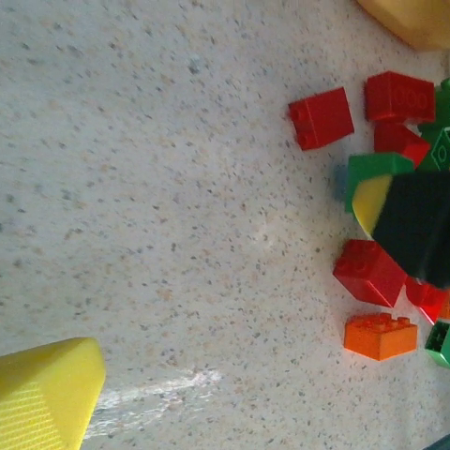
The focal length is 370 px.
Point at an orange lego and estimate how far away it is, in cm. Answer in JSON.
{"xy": [377, 337], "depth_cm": 25.0}
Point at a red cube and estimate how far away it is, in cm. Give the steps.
Location: (398, 97)
Opposite edges: (399, 74), (399, 121)
Span in the image = 121 - 74 = 47 px
Physical span ≈ 3.3 cm
Distance = focal length × physical span / span in the image = 370 × 3.3 / 47 = 26.0 cm
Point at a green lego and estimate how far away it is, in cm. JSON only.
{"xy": [443, 342], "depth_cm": 34.1}
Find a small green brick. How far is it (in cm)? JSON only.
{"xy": [438, 159], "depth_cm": 30.9}
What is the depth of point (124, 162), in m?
0.17
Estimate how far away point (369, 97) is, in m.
0.27
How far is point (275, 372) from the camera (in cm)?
23.1
